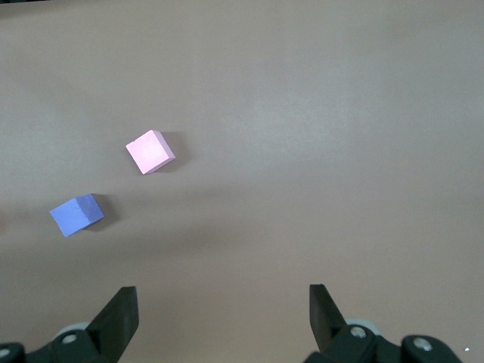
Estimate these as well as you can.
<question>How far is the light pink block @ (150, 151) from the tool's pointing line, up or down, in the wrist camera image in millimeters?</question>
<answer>Up by 73 mm.</answer>
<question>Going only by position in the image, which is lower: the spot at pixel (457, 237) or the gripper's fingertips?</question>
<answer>The gripper's fingertips.</answer>
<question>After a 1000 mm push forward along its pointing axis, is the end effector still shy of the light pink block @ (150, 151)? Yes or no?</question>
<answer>No.</answer>
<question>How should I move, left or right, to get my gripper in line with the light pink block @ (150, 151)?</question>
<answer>Left.</answer>
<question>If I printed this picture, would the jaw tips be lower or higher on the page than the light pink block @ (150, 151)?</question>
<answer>Lower.</answer>
